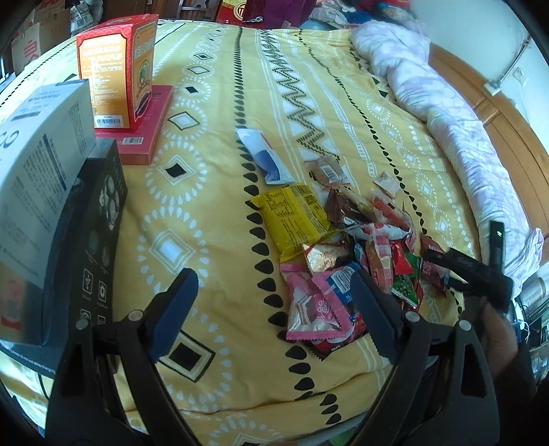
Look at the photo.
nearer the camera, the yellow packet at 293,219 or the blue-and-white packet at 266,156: The yellow packet
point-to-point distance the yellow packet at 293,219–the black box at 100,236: 7.3 inches
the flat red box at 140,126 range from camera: 8.6 inches
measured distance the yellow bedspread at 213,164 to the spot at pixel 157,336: 8.4 inches
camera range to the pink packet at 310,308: 6.8 inches
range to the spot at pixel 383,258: 7.4 inches
